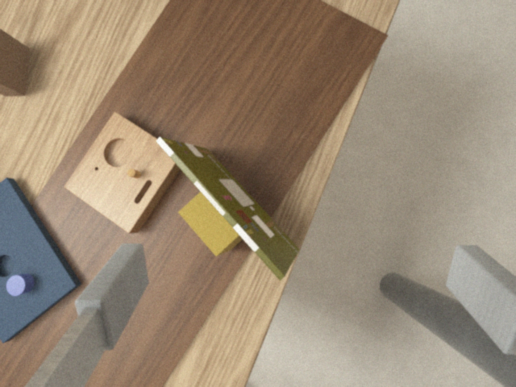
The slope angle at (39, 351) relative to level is 0 deg.
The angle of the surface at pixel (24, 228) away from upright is 90 deg.
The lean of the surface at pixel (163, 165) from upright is 90 deg.
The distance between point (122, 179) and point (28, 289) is 16.0 cm.
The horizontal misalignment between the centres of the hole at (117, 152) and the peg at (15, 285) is 18.1 cm.
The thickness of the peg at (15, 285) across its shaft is 2.2 cm.
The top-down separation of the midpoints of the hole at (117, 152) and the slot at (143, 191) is 5.4 cm.
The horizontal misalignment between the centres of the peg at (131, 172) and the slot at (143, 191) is 2.0 cm.
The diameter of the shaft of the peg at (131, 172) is 0.9 cm.
